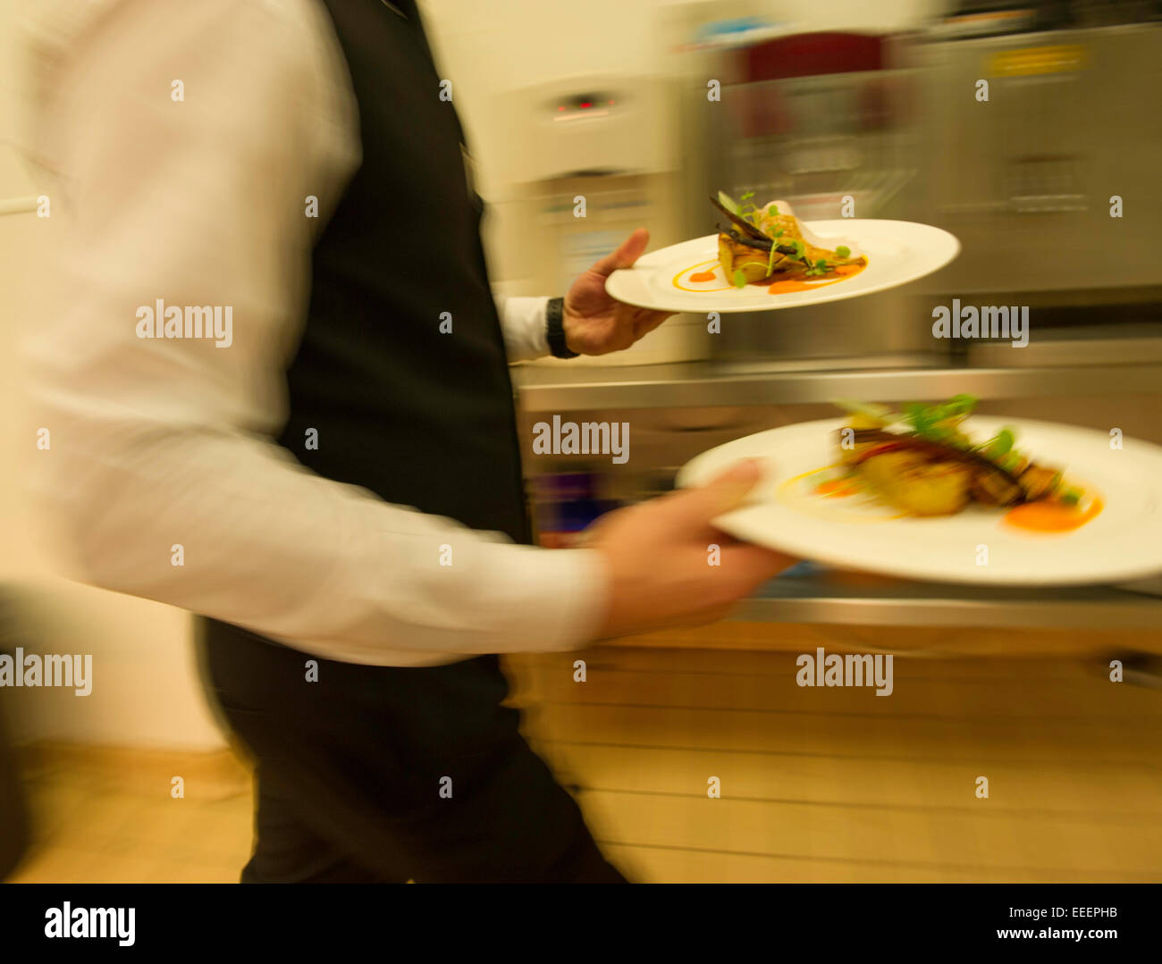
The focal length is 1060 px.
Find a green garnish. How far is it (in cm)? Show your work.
Position in the image: (939, 417)
Endpoints: (911, 424), (975, 406)
Apparent size = √((975 − 911)² + (424 − 406)²) = 66 px
True size ≈ 4.5 cm
Distance = focal length × true size / apparent size = 1060 × 4.5 / 66 = 72.3 cm
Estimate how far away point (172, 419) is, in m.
0.531
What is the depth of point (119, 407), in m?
0.525
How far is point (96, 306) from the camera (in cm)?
51.8
